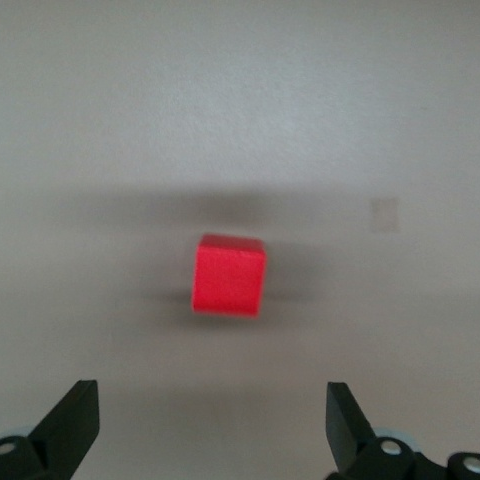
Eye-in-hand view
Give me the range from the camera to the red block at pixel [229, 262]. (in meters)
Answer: Approximately 0.273 meters.
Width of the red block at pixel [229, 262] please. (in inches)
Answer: Maybe 1.9 inches.
